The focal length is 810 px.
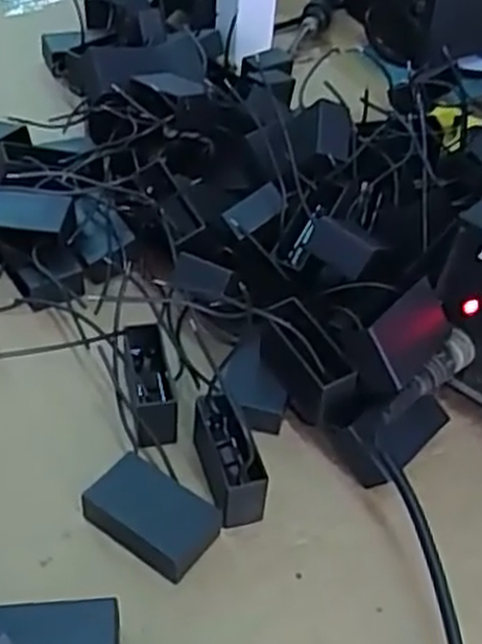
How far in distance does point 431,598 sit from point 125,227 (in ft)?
0.76

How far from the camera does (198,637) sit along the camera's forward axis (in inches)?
11.48

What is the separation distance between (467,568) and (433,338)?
0.328 ft

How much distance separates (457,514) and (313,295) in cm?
11.2

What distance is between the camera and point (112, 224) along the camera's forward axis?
423 millimetres

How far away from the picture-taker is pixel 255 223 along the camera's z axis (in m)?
0.38

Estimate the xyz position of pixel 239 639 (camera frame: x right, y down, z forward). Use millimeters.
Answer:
(-1, 117, 293)

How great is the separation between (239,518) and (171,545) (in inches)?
1.30

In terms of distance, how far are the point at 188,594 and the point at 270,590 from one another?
1.25 inches

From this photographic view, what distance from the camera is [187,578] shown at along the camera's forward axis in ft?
1.01

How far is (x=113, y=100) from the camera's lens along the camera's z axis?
1.560 feet

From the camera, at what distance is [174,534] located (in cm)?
30.9

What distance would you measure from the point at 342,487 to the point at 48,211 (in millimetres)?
200

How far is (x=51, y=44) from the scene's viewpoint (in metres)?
0.58

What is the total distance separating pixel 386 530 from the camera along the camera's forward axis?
33.0 cm

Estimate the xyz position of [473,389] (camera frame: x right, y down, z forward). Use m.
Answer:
(0.104, 0.031, 0.368)

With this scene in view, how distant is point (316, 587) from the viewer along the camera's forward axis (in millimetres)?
310

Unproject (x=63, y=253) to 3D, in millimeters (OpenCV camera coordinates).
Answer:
(-89, -34, 406)
